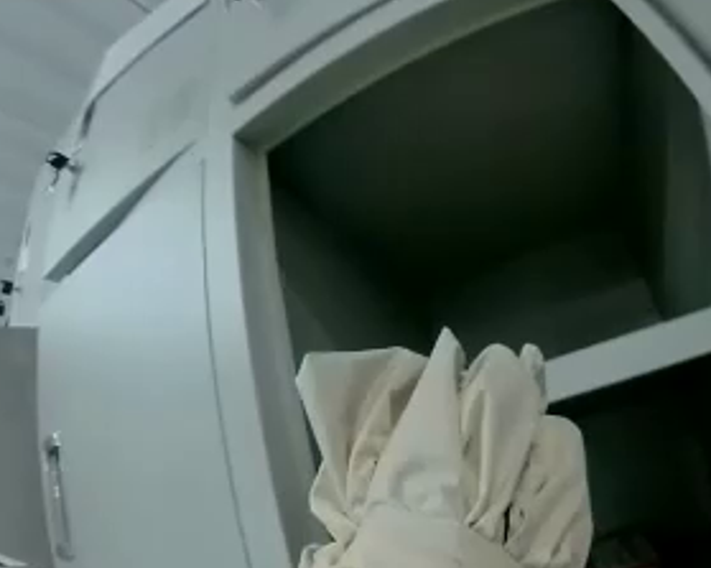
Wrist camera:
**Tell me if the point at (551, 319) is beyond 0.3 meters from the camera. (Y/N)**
Y

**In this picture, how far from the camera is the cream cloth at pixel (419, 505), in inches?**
2.8 inches

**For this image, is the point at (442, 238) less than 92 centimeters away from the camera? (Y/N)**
Y

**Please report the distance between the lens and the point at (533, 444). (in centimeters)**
7.7 centimeters

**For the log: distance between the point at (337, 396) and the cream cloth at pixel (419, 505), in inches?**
1.4 inches

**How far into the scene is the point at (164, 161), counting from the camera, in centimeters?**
31.3 centimeters

